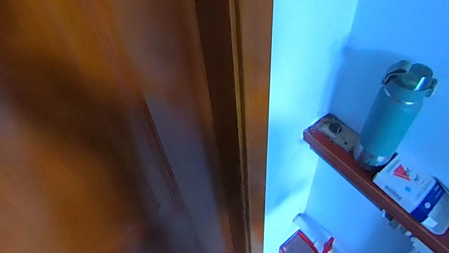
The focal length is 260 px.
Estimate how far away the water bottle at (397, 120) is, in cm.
52.5
